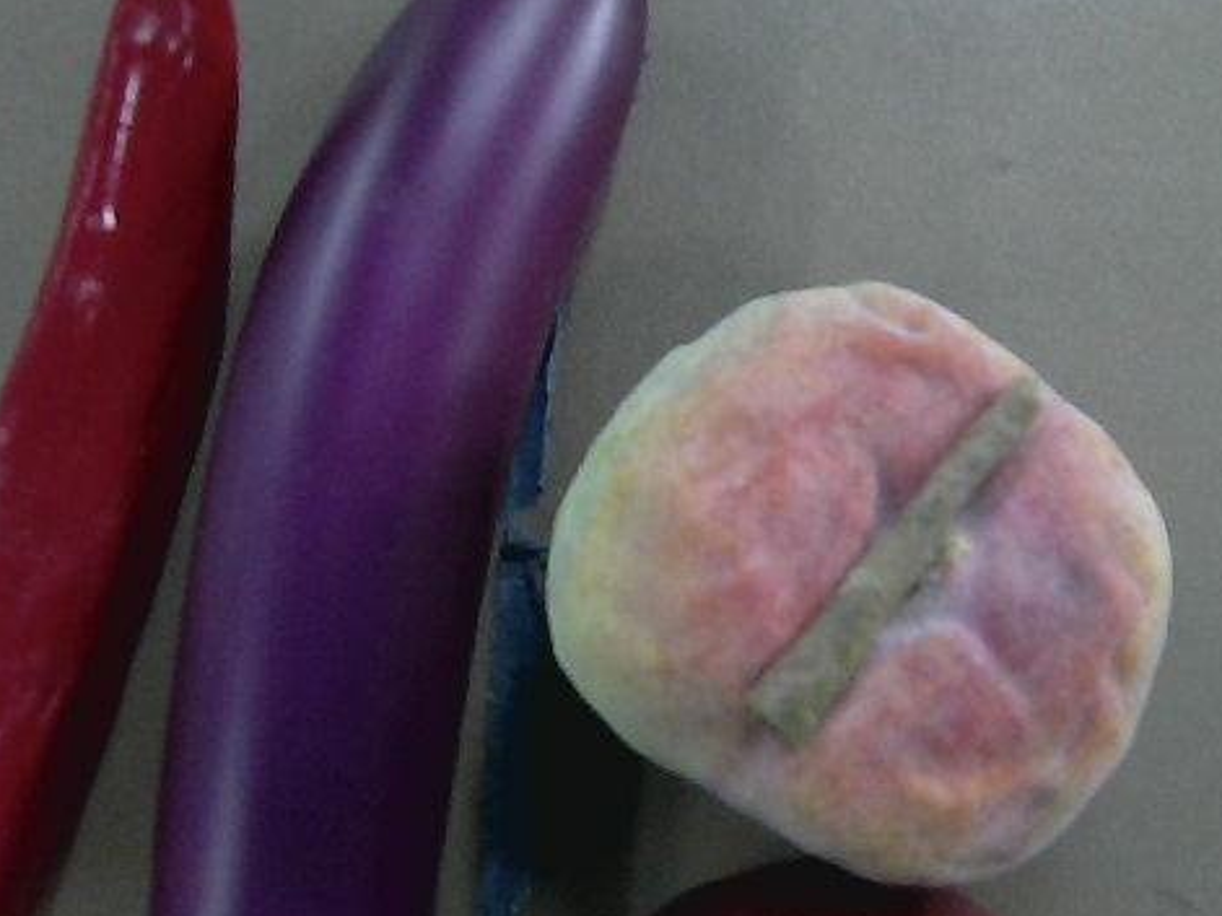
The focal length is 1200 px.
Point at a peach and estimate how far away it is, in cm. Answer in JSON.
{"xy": [886, 631], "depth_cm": 13.5}
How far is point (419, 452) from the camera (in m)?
0.168
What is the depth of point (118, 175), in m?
0.181
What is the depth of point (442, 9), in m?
0.182
